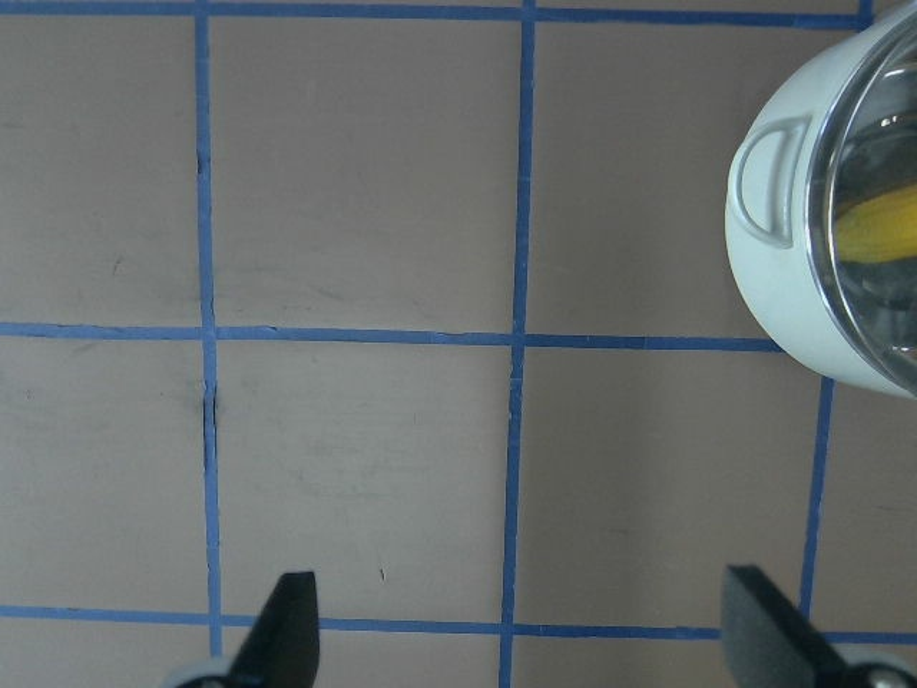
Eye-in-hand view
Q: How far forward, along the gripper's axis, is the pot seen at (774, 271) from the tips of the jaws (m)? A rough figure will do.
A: Roughly 0.26 metres.
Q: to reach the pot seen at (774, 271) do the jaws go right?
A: Yes.
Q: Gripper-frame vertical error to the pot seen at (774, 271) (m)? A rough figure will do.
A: 0.08 metres up.
